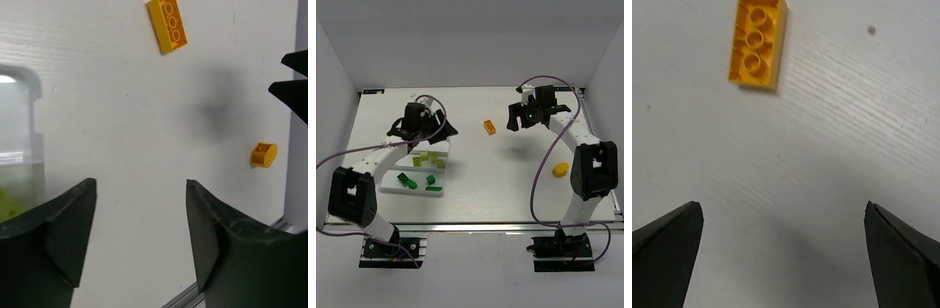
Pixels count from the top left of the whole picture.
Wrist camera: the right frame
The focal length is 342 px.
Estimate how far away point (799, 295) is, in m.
0.27
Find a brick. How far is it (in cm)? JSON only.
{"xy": [755, 40], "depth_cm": 24.7}
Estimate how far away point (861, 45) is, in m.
0.25
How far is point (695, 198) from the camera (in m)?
0.28
